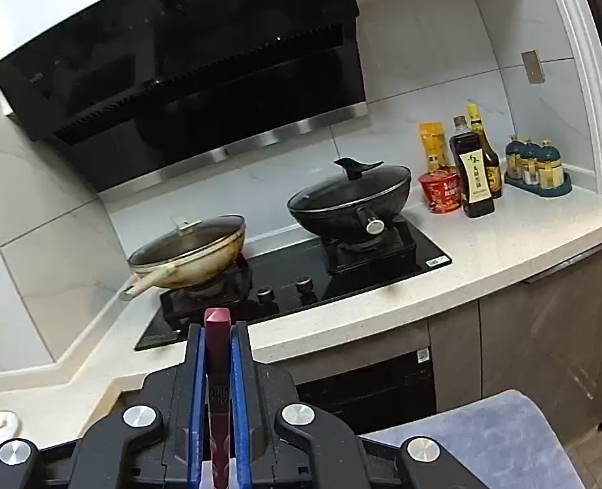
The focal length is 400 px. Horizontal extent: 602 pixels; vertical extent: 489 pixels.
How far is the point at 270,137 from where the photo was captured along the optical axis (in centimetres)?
118.1

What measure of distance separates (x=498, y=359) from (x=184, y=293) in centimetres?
83.2

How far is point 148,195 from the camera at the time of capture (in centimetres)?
125.8

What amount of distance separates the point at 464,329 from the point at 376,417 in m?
0.280

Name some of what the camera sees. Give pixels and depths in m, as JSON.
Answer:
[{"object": "grey cloth mat", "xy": [511, 452], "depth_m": 0.426}]

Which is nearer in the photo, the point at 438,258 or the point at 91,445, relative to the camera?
the point at 91,445

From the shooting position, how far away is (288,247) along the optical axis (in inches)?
50.42

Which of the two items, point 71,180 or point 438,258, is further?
point 71,180

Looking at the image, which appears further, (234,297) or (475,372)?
(234,297)

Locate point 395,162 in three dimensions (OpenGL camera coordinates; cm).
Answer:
(31.6, 26.3, -128.1)

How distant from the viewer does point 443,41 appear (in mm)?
1174

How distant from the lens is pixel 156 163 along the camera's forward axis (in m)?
1.152

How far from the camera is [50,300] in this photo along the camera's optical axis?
2.744ft

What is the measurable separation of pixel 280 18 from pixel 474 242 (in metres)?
0.682

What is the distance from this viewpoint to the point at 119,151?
3.559 feet

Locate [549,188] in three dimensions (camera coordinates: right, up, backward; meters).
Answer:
(0.724, 0.151, -0.993)

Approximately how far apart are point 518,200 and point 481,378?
0.520 meters

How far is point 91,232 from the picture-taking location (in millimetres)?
1125
